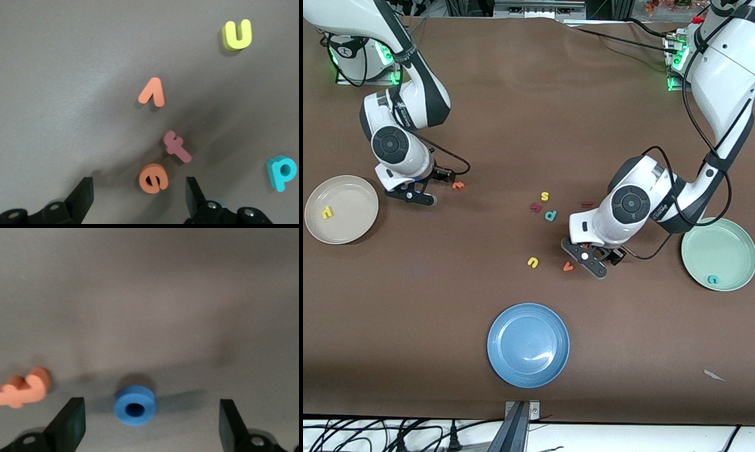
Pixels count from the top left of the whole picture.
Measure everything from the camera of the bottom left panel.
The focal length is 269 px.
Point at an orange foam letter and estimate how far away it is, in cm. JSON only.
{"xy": [22, 389], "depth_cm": 14.6}
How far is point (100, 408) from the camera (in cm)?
16.5
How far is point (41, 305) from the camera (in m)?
0.14
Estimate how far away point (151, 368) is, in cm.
15.7
